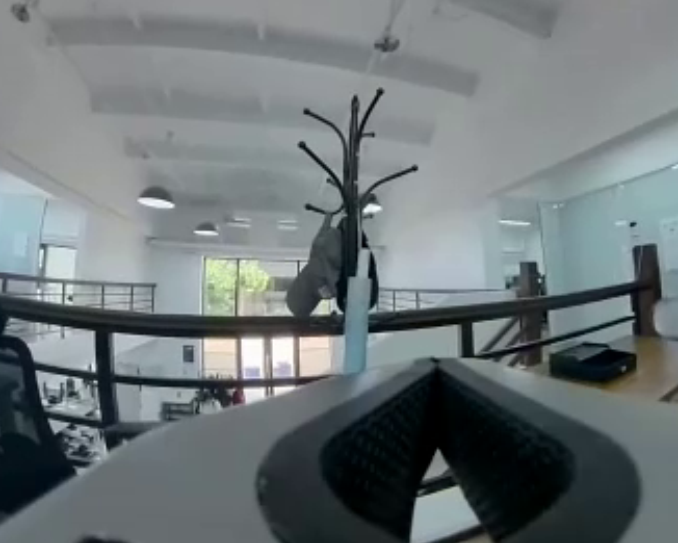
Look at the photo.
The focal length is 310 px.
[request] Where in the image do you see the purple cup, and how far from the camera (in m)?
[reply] I can't tell, because I don't see any purple cup.
[request] Find the black coat stand and give the pixel.
[reply] [356, 154]
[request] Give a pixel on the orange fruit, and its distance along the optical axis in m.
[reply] No orange fruit in view, so I can't say.
[request] I need to know which of the surface at [512, 269] and the surface at [175, 26] is farther from the camera.
[reply] It's the surface at [512, 269].
[request] Need depth of the surface at [385, 34] from the camera. Answer in m.
[reply] Its depth is about 1.99m.
